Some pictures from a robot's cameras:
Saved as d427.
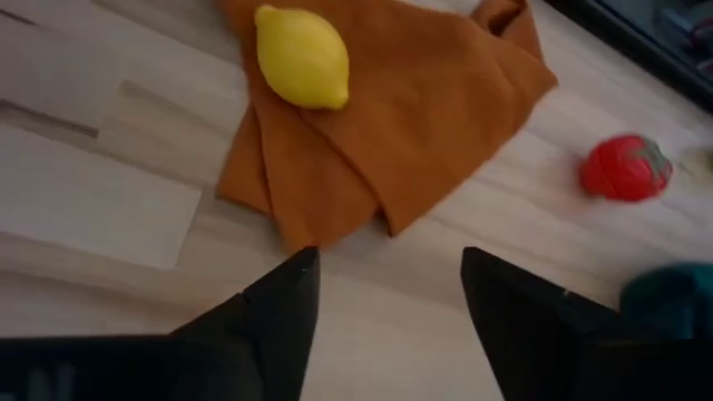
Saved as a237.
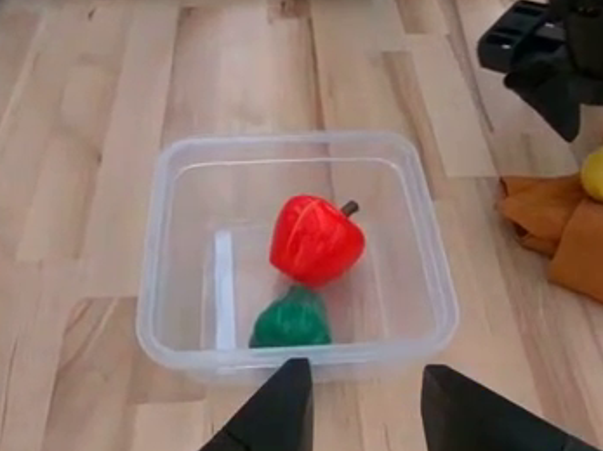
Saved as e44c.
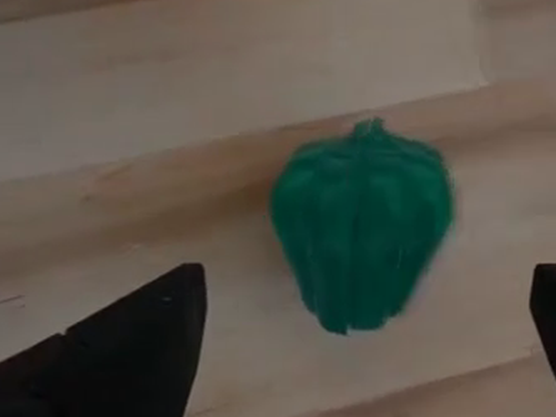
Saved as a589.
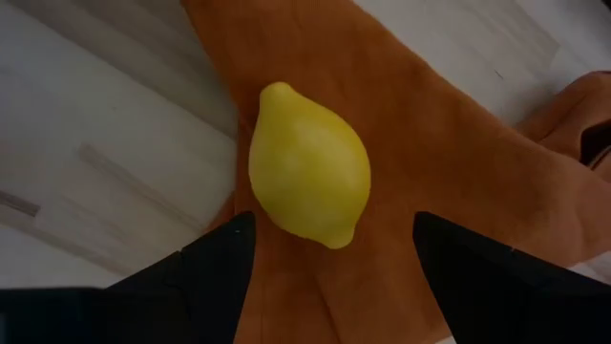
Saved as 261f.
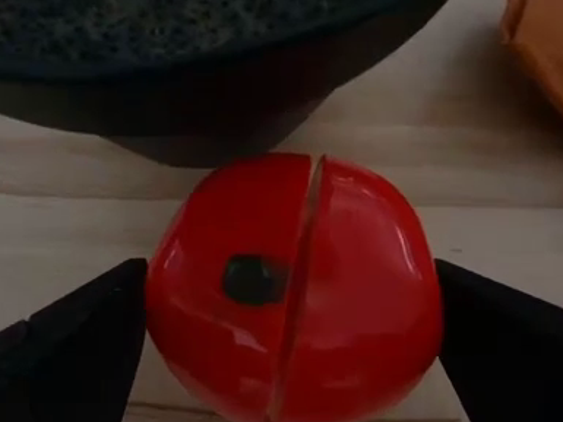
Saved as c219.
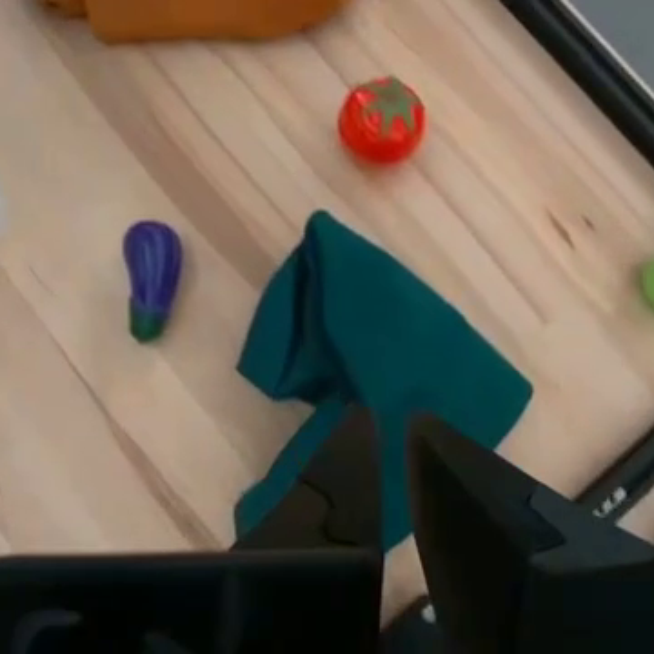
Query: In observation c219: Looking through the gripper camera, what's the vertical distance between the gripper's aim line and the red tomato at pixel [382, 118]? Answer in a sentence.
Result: The tool-frame vertical offset from the gripper line to the red tomato at pixel [382, 118] comes out to 2.1 inches up.
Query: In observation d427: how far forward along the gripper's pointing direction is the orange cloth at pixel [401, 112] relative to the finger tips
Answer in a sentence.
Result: Counting only the direction the gripper points, the orange cloth at pixel [401, 112] is ahead of the jaw tips by 4.3 inches.
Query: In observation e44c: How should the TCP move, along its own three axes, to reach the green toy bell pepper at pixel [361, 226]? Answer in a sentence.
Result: Seen from the gripper's frame, the fingertips reach the green toy bell pepper at pixel [361, 226] by moving 0.0 inches left, 0.2 inches up and 1.0 inches forward.
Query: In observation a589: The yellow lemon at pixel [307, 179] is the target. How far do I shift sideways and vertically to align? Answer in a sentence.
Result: To line the gripper up with the yellow lemon at pixel [307, 179], it should move 0.4 inches left and 0.8 inches up.
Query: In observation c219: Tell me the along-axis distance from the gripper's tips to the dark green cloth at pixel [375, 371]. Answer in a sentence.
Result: For the fingertips to be even with the dark green cloth at pixel [375, 371], the arm must advance 7.7 inches.
